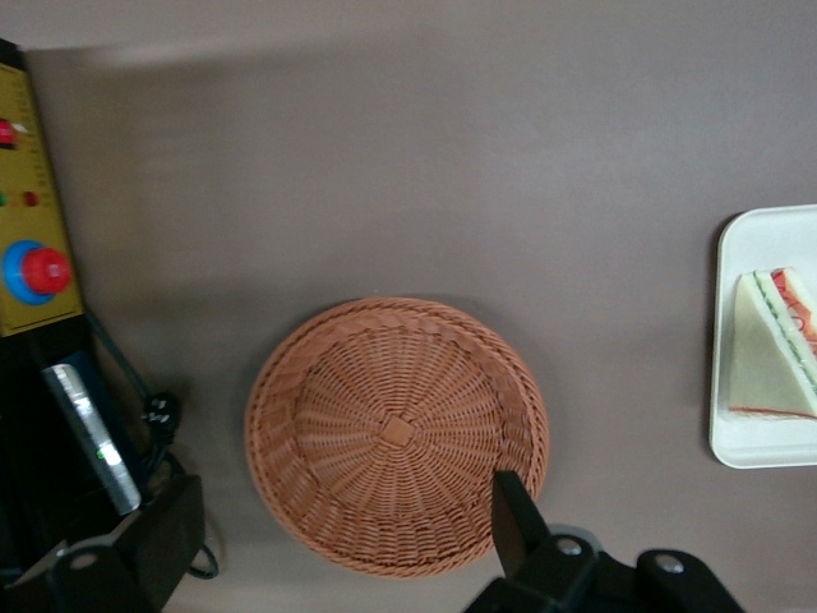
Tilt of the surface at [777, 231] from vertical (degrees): 89
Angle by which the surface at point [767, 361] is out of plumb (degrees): 9
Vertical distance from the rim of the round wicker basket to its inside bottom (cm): 4.4
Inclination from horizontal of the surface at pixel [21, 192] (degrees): 88
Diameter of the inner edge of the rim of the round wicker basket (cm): 27.4
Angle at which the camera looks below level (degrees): 78
